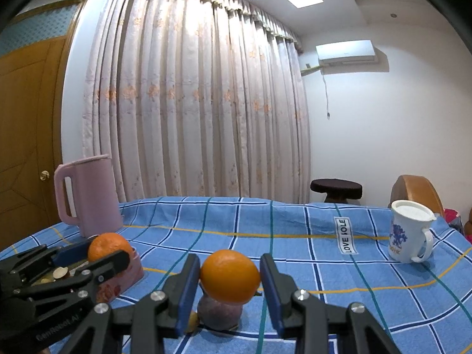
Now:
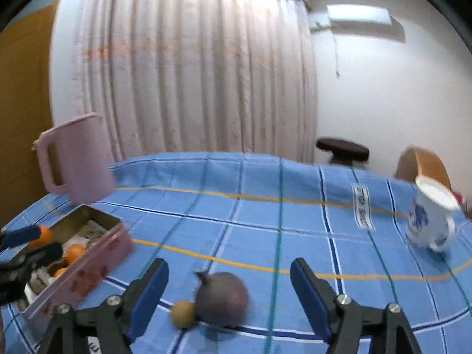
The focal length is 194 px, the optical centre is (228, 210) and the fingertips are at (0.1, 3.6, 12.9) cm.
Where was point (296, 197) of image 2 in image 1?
[285, 233]
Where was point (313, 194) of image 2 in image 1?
[299, 229]
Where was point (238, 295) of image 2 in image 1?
[234, 308]
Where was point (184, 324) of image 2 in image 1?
[188, 330]
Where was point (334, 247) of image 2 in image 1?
[317, 270]
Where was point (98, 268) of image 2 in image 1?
[112, 287]
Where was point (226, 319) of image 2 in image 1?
[224, 322]
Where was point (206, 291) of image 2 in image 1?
[208, 300]
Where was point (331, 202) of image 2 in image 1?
[316, 234]
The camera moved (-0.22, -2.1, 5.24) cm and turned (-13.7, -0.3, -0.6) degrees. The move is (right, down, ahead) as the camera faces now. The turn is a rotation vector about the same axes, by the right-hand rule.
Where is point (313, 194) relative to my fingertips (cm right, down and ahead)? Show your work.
Match in image 1: (299, 229)
Lens distortion: too large to triangulate
Estimated depth ~ 32.0 cm
Right of the camera ~ 15.2 cm
Down from the camera ~ -2.8 cm
From the fingertips = (right, down, depth) - fingertips = (15.2, -2.8, 32.0) - (0.1, 3.6, 12.9) = (15.1, -6.4, 19.1) cm
Would the fingertips close on that exact spot? no
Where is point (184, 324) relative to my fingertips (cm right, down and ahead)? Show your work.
Match in image 1: (188, 330)
Lens distortion: large, but it has little effect on this depth
With the camera's turn undone = (188, 330) rotated by (13.7, 0.3, 0.6) degrees = (192, 273)
Disparity in y = 273 - 324 = -51 px
Pixels from centre = 273 - 210 = 63 px
Depth = (focal length * move down - pixels from centre * move ahead) / disparity = (194 * (-2.1) - 63 * 5.24) / (-51) = (-407.4 - 330.12) / (-51) = -737.52 / (-51) = 14.5 cm
Right of the camera ~ -3.8 cm
Down from the camera ~ 10.0 cm
From the fingertips = (right, down, depth) - fingertips = (-3.8, 10.0, 14.5) - (0.1, 3.6, 12.9) = (-3.9, 6.4, 1.6) cm
Would the fingertips close on that exact spot? no
